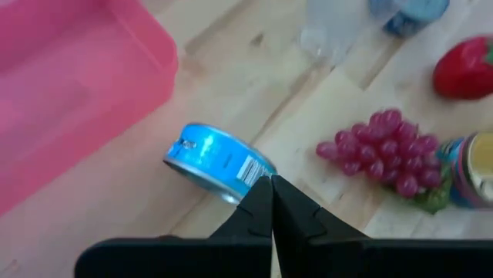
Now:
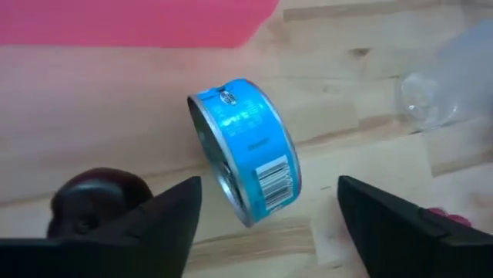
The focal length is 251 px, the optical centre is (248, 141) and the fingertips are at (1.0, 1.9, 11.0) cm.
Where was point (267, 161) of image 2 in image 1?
[240, 166]
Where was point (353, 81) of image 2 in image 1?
[266, 63]
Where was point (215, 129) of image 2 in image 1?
[195, 170]
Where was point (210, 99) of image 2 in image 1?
[179, 152]
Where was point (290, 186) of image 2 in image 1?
[266, 170]
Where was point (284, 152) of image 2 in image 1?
[247, 153]
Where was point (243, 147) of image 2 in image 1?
[220, 168]
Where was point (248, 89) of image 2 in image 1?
[197, 130]
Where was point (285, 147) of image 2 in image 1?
[245, 150]
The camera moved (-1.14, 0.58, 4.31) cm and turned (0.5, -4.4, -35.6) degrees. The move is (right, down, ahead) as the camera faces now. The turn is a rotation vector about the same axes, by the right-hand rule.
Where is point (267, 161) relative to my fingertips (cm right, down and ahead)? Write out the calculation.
Same point in image 1: (240, 166)
Lens distortion: small
Corrected for the turn = (240, 166) rotated by (-0.5, 4.4, 35.6) degrees = (244, 165)
Disparity in x = 244 − 267 = -23 px
Pixels from centre = 244 − 248 = -4 px
Depth = (focal length × move right − pixels from centre × move ahead) ÷ disparity = (251 × (-1.14) − (-4) × 4.31) ÷ (-23) = (-286.14 − (-17.24)) ÷ (-23) = -268.9 ÷ (-23) = 11.7 cm
Right of the camera = (x − centre x) × depth ÷ focal length = (267 − 248) × 11.7 ÷ 251 = 0.9 cm
Down from the camera = (y − centre y) × depth ÷ focal length = (161 − 141) × 11.7 ÷ 251 = 0.9 cm
From the fingertips = (right, down, depth) − fingertips = (0.9, 0.9, 11.7) − (1.0, 1.9, 11.0) = (-0.1, -1.0, 0.7) cm
Between the fingers? maybe
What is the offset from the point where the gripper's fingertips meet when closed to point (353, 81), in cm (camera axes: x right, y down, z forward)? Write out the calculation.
Same point in image 1: (266, 63)
Lens distortion: small
Corrected for the turn = (266, 63) rotated by (-0.5, 4.4, 35.6) degrees = (326, 95)
Disparity in x = 326 − 353 = -27 px
Pixels from centre = 326 − 248 = 78 px
Depth = (focal length × move right − pixels from centre × move ahead) ÷ disparity = (251 × (-1.14) − 78 × 4.31) ÷ (-27) = (-286.14 − 336.18) ÷ (-27) = -622.32 ÷ (-27) = 23.0 cm
Right of the camera ≈ 9.8 cm
Down from the camera ≈ -5.5 cm
From the fingertips = (right, down, depth) − fingertips = (9.8, -5.5, 23.0) − (1.0, 1.9, 11.0) = (8.8, -7.4, 12.0) cm
Between the fingers? no
